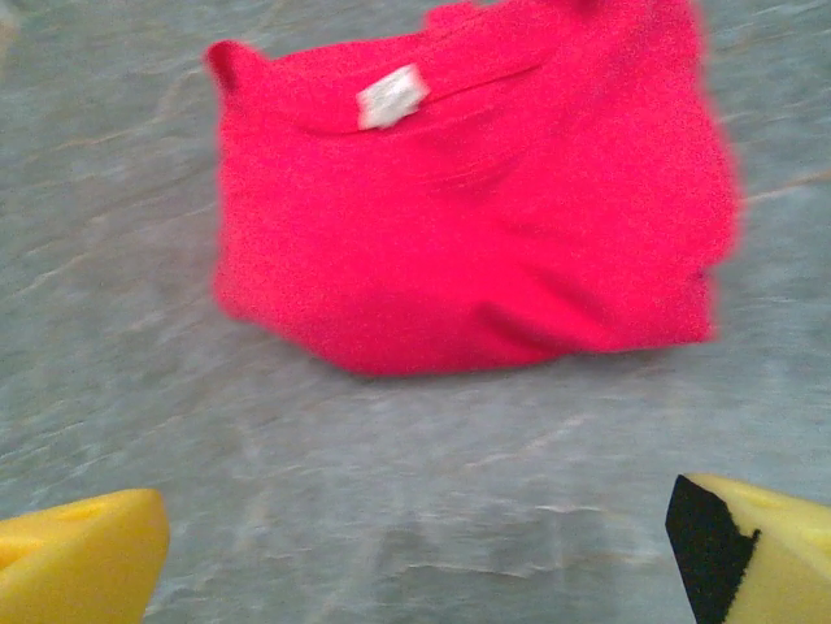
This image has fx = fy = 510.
Query: Length of the small white tag? Use centimeters. Round it.
Result: 3 cm
Query: depth of the small white tag
Use centimeters. Round it.
Result: 21 cm
Query: Determine the physical width of the small white tag. Use centimeters. Round it.
Result: 2 cm
Query: What is the depth value of the red fabric? Use centimeters. Round it.
Result: 20 cm
Query: Measure how far the small white tag at pixel (394, 98) and the red fabric at pixel (543, 215) are from each other. Use centimeters. Round it.
Result: 8 cm
